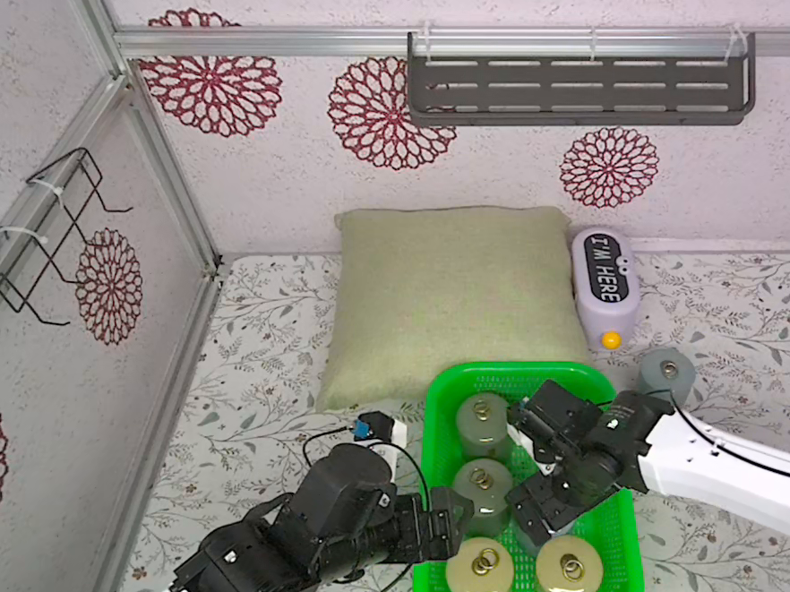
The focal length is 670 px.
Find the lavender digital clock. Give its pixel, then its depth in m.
(605, 266), 1.081 m
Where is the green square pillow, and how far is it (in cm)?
(484, 286), 101.9 cm
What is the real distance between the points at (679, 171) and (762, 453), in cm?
74.0
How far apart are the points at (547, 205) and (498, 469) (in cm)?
53.7
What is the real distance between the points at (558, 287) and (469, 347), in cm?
18.0
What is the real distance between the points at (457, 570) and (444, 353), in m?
0.30
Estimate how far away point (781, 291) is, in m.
1.19
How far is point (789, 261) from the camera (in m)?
1.25
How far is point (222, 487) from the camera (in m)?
0.95
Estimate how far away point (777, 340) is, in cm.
112.2
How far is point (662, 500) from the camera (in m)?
0.94
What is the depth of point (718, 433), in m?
0.56
